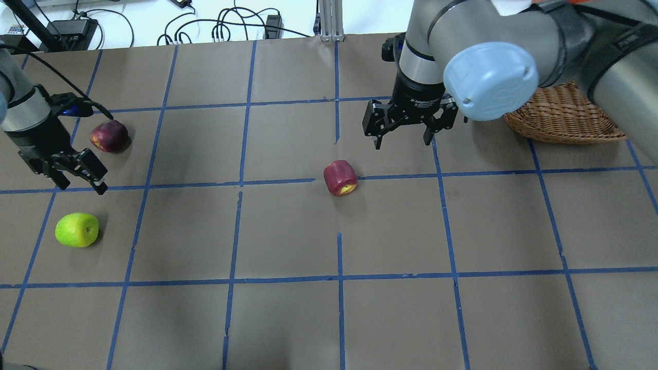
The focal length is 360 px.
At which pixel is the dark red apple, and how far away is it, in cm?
(109, 136), 90.2 cm
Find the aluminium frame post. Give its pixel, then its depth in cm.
(331, 11), 97.4 cm
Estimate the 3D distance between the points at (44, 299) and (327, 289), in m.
0.633
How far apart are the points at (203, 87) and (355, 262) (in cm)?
65.9
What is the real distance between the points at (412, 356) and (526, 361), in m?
0.220
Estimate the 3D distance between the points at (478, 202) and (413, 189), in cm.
15.0
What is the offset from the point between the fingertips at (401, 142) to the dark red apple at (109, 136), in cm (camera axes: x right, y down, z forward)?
-68.4, -4.4, 24.8
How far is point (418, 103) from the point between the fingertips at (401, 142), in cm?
14.2
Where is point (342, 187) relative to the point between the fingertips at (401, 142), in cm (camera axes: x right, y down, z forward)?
-10.3, 8.4, 16.9
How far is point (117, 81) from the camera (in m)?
1.052
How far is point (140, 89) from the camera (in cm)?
104.1
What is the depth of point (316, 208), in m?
0.857
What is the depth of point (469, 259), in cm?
78.8
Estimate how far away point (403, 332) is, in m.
0.734
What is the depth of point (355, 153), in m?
0.911
